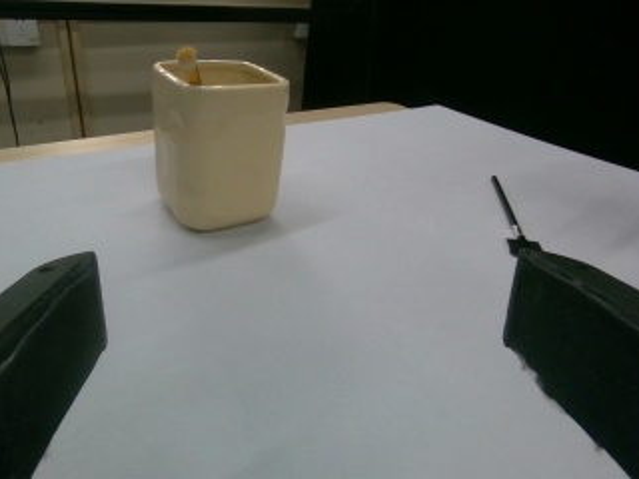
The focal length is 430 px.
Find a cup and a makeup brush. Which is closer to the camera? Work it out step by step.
Cup: at (218, 120), depth ≈ 28.1 cm
Makeup brush: at (186, 54), depth ≈ 25.2 cm
Comparison: 25.2 < 28.1
Closer: makeup brush
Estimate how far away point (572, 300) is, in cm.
7.0
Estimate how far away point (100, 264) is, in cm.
28.8
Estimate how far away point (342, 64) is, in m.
1.485
